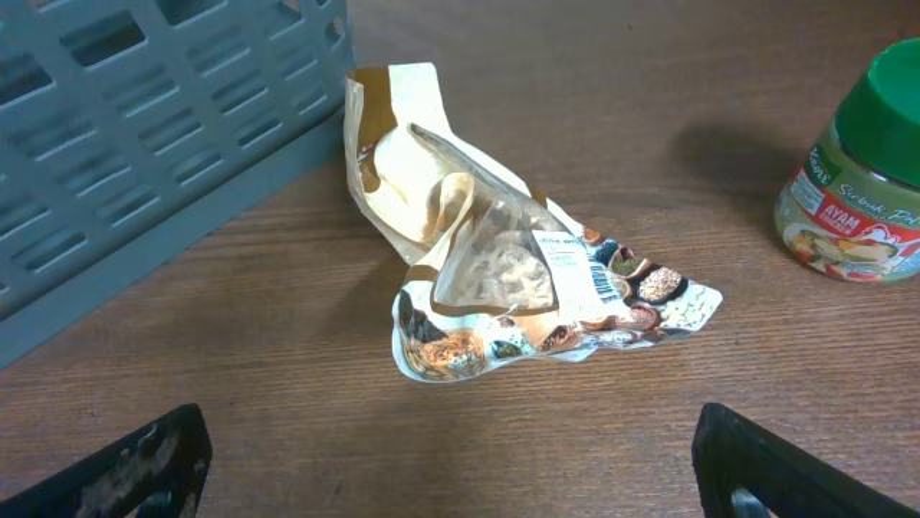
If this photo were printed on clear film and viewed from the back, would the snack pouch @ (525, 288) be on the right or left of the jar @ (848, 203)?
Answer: right
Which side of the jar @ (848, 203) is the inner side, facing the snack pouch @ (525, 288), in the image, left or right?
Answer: left
